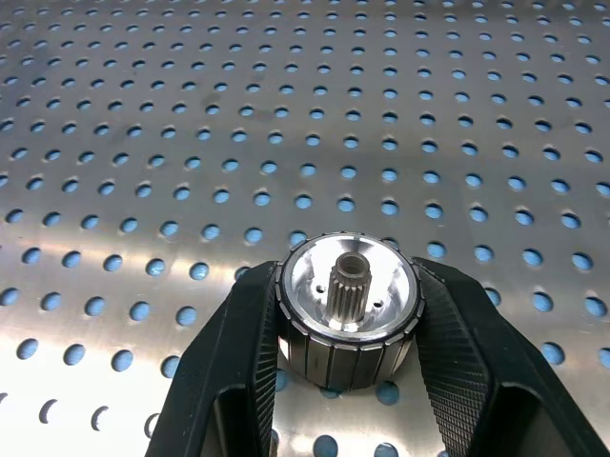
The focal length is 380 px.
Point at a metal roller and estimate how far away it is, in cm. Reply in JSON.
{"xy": [349, 313], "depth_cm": 8.6}
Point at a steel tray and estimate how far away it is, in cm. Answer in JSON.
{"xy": [191, 143], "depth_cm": 17.9}
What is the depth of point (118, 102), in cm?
20.0
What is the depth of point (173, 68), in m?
0.214
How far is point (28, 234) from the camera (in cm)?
15.1
